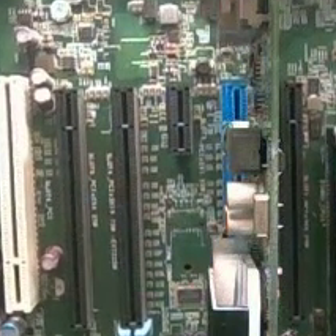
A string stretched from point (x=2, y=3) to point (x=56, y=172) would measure 6.6 cm.
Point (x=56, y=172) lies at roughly 23.9 cm from the camera.
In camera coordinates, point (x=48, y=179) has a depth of 23.9 cm.
